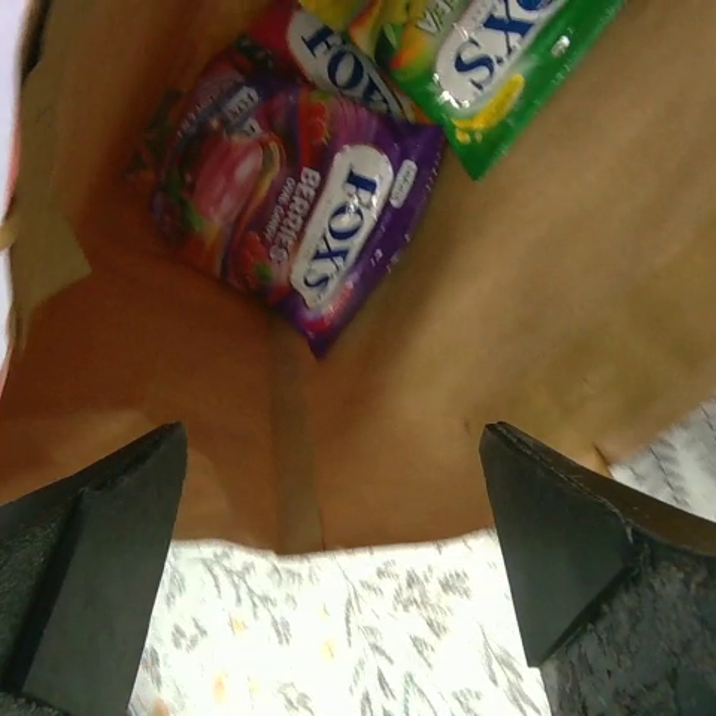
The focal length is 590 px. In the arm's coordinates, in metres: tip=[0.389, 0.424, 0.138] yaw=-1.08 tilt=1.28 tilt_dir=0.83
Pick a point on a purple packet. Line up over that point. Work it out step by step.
Purple packet: at (293, 193)
Where the gripper would land: (555, 464)
Error right in the picture ≈ -0.120 m
Error up in the picture ≈ 0.155 m
Picture right, in the arm's axes = (cos(yaw), sin(yaw)) = (cos(-1.08), sin(-1.08)) = (0.471, -0.882)
Picture up, in the arm's axes = (-sin(yaw), cos(yaw)) = (0.882, 0.471)
Move = error right × picture right + error up × picture up = -0.120 × (0.471, -0.882) + 0.155 × (0.882, 0.471) = (0.080, 0.179) m
New position = tip + move = (0.389, 0.424) + (0.080, 0.179) = (0.469, 0.603) m
Distance to move = √(0.080² + 0.179²) = 0.196 m
Lined up before the move (within 0.02 m)? 0.196 ≥ 0.02, so no
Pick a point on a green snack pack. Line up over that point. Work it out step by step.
Green snack pack: at (478, 63)
Where the gripper would land: (555, 464)
Error right in the picture ≈ -0.011 m
Error up in the picture ≈ 0.183 m
Picture right, in the arm's axes = (cos(yaw), sin(yaw)) = (cos(-1.08), sin(-1.08)) = (0.471, -0.882)
Picture up, in the arm's axes = (-sin(yaw), cos(yaw)) = (0.882, 0.471)
Move = error right × picture right + error up × picture up = -0.011 × (0.471, -0.882) + 0.183 × (0.882, 0.471) = (0.156, 0.096) m
New position = tip + move = (0.389, 0.424) + (0.156, 0.096) = (0.545, 0.520) m
Distance to move = √(0.156² + 0.096²) = 0.183 m
Lined up before the move (within 0.02 m)? 0.183 ≥ 0.02, so no
